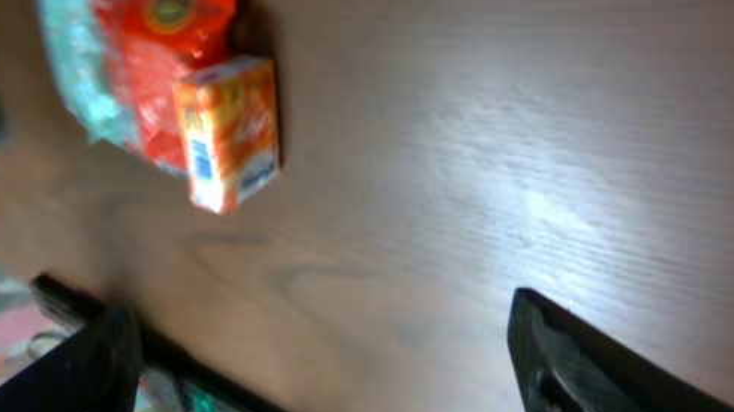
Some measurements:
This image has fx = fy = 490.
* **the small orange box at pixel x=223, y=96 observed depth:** 241 millimeters
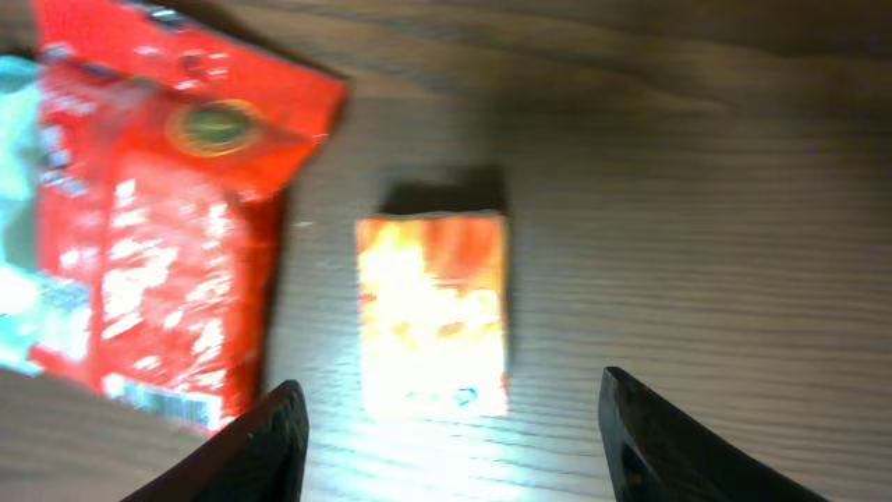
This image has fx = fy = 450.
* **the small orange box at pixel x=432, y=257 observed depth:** 155 millimeters
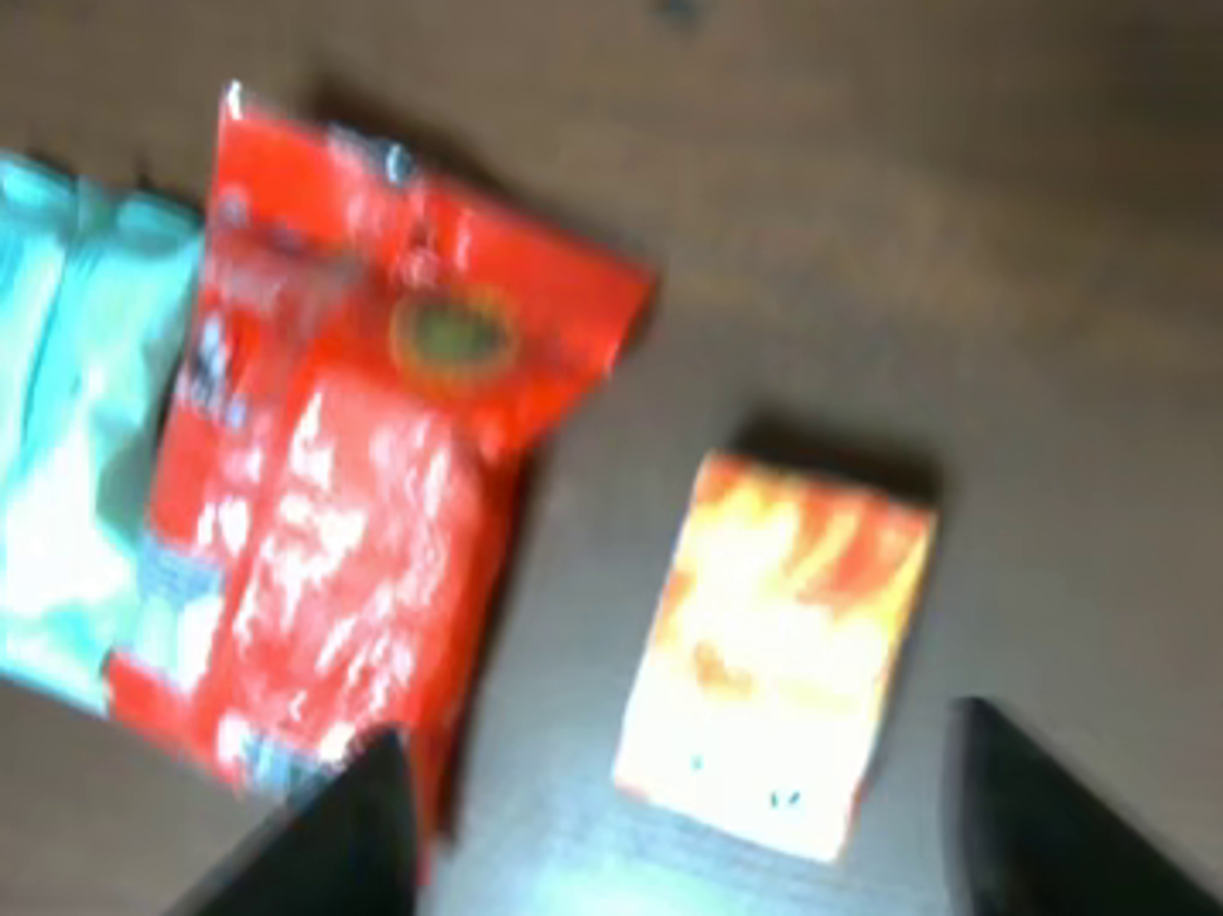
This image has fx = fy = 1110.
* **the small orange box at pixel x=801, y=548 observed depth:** 232 millimeters
